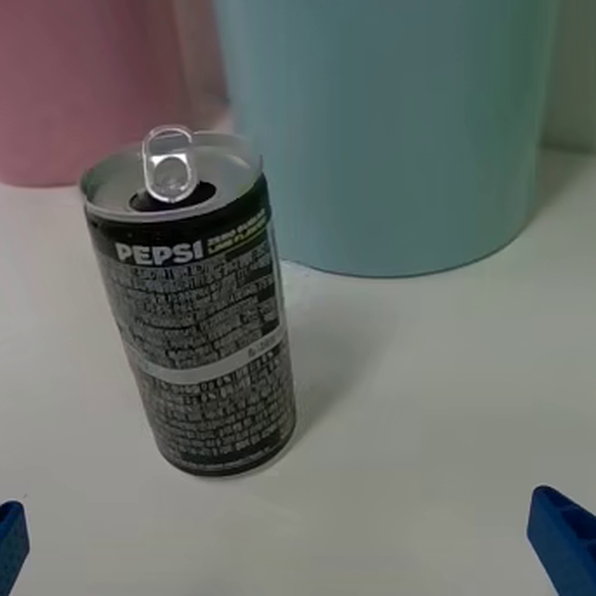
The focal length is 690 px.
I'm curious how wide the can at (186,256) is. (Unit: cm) 5.0 cm
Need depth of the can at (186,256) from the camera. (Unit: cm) 17.9 cm
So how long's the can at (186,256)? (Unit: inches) 4.5 in
